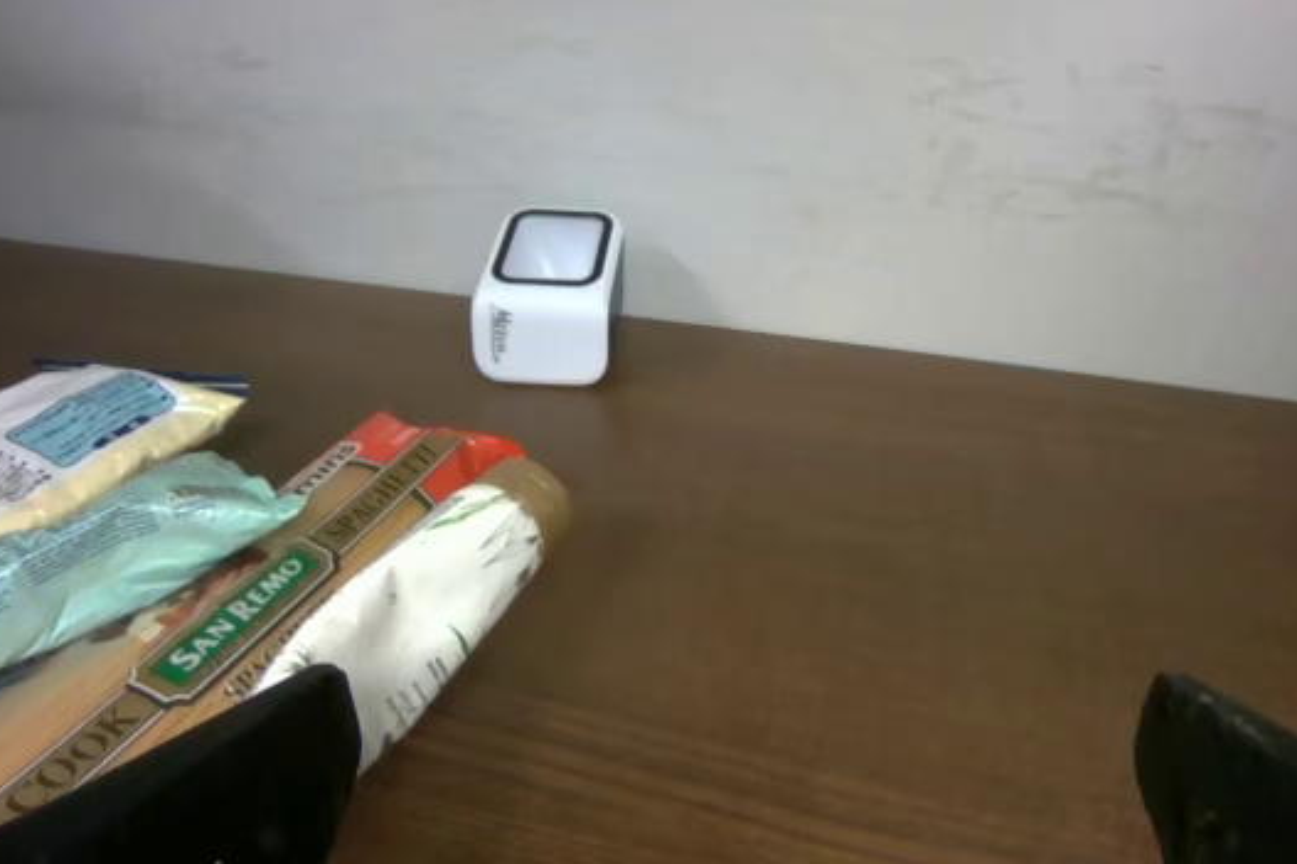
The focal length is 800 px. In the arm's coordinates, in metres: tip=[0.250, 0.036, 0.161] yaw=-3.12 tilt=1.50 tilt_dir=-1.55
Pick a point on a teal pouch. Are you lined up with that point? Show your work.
Teal pouch: pixel (65, 577)
Going straight down, the gripper lands: below the image
Error right in the image ≈ -0.234 m
Error up in the image ≈ 0.148 m
Image right, in the arm's axes = (cos(yaw), sin(yaw)) = (cos(-3.12), sin(-3.12)) = (-1.000, -0.022)
Image up, in the arm's axes = (-sin(yaw), cos(yaw)) = (0.022, -1.000)
Move = error right * image right + error up * image up = -0.234 * (-1.000, -0.022) + 0.148 * (0.022, -1.000) = (0.237, -0.143) m
New position = tip + move = (0.250, 0.036) + (0.237, -0.143) = (0.487, -0.107) m
Distance to move = sqrt(0.237^2 + (-0.143)^2) = 0.277 m
Lined up (within 0.02 m)? 0.277 >= 0.02, so no
